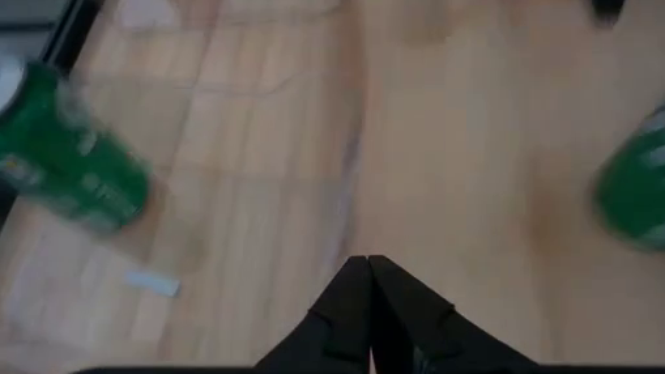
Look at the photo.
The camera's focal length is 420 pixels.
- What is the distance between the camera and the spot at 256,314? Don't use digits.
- two hundred sixty-five millimetres
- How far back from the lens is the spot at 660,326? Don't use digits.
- two hundred thirty-five millimetres
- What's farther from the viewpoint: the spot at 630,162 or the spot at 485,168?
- the spot at 485,168
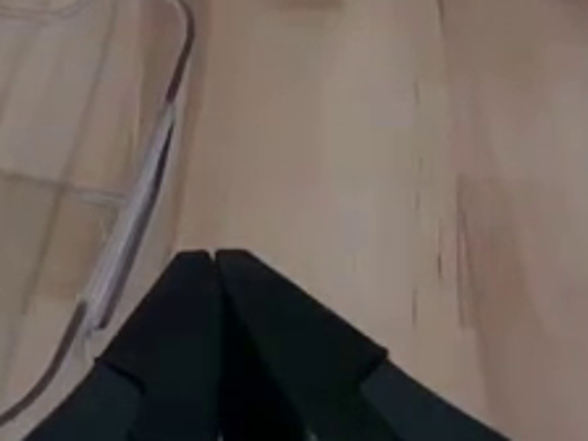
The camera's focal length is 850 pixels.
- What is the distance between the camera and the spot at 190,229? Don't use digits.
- three hundred forty-four millimetres
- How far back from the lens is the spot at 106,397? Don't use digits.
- sixty-seven millimetres
